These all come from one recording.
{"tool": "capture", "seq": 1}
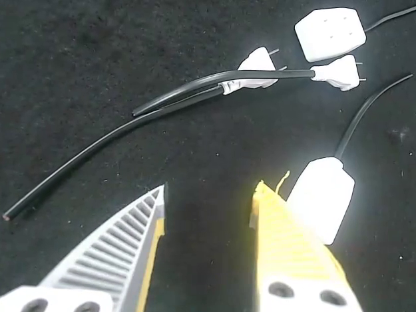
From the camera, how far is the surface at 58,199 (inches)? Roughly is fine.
6 in
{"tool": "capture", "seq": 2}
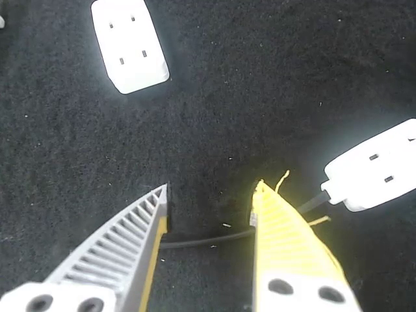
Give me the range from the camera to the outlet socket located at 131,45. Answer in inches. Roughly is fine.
6 in
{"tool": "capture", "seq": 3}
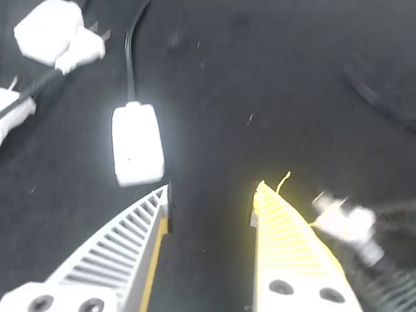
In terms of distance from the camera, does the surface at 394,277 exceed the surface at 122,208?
Nope
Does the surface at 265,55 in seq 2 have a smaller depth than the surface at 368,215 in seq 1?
Yep
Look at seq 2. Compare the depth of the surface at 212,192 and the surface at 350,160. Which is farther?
The surface at 212,192
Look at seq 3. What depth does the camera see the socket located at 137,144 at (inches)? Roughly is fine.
7 in
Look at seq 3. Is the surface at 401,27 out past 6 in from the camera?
Yep
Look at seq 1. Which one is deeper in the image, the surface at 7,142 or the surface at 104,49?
The surface at 104,49
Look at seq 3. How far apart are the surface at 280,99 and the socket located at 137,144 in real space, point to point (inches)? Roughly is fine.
5 in
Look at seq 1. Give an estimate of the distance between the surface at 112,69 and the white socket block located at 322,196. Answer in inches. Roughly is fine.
5 in
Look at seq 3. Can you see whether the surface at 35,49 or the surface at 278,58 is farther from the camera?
The surface at 278,58
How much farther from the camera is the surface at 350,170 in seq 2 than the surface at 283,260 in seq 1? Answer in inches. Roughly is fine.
2 in
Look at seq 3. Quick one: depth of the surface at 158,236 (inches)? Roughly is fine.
4 in
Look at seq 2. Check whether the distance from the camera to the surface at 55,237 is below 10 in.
Yep
